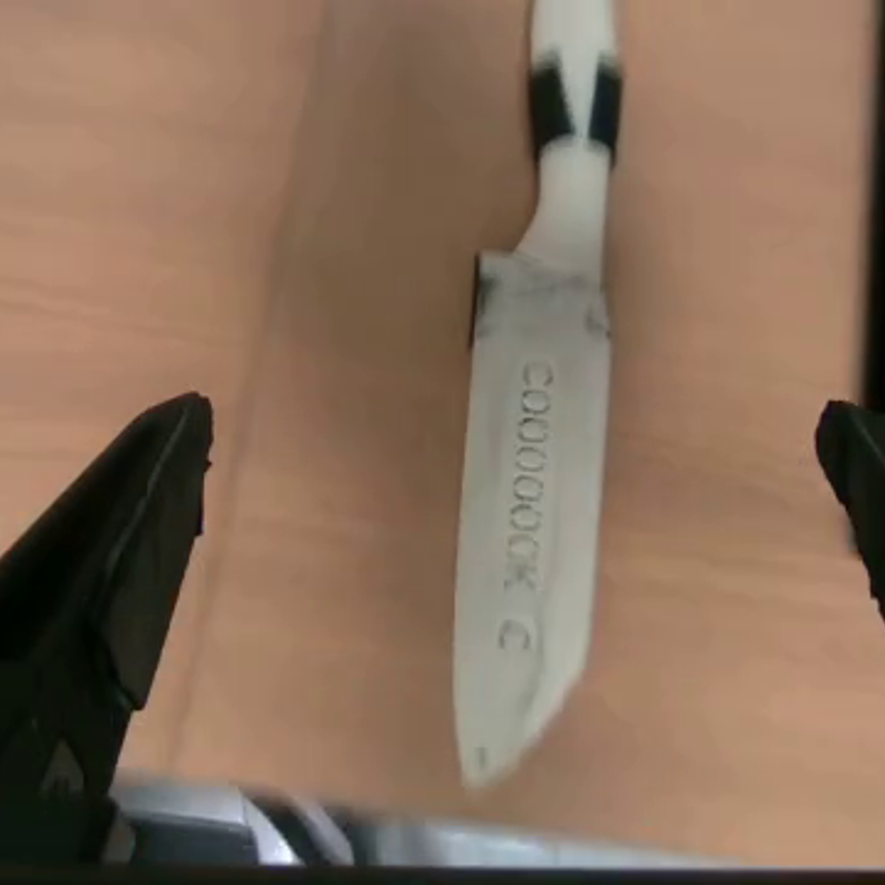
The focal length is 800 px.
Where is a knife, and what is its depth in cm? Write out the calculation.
Pixel: (539, 335)
Edges: (471, 389), (606, 398)
Apparent size = sqrt((606 - 471)^2 + (398 - 389)^2) = 135 px
Actual size ≈ 4.4 cm
Depth = focal length * actual size / apparent size = 800 * 4.4 / 135 = 26.1 cm
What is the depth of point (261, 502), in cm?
26.2
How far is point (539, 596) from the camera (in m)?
0.246
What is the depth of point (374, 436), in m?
0.269
